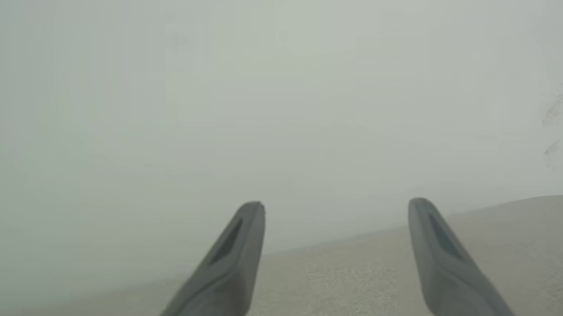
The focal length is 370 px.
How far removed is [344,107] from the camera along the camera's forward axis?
1.923 ft

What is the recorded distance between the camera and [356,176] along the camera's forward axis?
0.624 meters

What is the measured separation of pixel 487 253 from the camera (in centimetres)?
39.2

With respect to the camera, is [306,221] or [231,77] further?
[306,221]

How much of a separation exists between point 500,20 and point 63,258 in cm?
80.0

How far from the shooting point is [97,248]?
1.829ft

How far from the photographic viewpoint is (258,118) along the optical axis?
1.835 ft

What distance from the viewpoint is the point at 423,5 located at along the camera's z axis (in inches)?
22.64

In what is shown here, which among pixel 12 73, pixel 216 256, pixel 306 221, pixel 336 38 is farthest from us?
pixel 306 221

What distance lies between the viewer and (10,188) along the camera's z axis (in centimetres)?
51.6

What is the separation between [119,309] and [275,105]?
0.327 metres

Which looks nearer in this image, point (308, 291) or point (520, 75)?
point (308, 291)

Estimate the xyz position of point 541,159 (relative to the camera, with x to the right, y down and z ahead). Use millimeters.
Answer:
(582, -2, 729)

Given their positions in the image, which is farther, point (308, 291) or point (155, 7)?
point (155, 7)

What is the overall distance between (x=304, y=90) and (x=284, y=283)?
0.298 metres

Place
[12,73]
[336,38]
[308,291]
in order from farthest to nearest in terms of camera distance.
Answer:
[336,38]
[12,73]
[308,291]

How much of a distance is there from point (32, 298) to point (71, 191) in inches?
6.73

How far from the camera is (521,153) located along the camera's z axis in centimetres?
71.0

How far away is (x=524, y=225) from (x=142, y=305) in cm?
48.2

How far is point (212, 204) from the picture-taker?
0.577 meters

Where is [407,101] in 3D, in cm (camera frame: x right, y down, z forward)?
(21.5, -10.0, 61.1)

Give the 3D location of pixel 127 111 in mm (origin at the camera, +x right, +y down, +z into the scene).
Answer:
(-196, -59, 520)

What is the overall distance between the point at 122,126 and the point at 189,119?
0.267 feet
